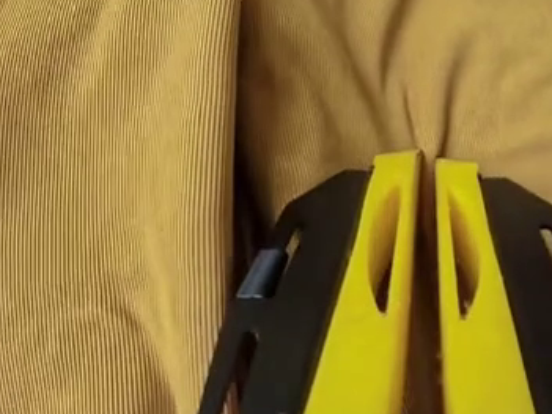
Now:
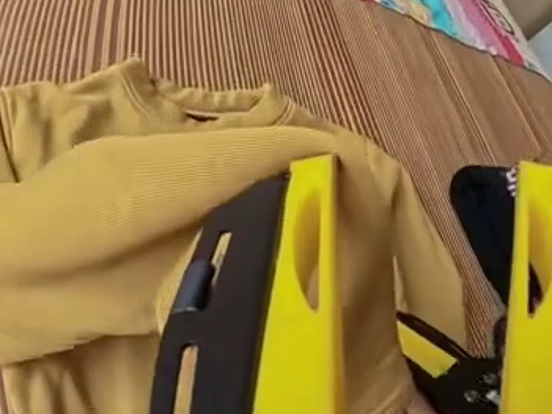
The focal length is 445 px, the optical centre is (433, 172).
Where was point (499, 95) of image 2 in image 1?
out of view
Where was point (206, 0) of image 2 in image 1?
out of view
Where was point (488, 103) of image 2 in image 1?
out of view
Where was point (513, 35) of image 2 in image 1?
out of view
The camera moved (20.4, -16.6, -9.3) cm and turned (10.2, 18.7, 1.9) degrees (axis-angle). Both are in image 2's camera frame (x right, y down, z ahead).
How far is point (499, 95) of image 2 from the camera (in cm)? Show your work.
Same point in image 1: out of view, so can't triangulate
Depth ≈ 131.9 cm
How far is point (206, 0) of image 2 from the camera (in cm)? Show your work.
Same point in image 1: out of view, so can't triangulate
Depth ≈ 65.3 cm
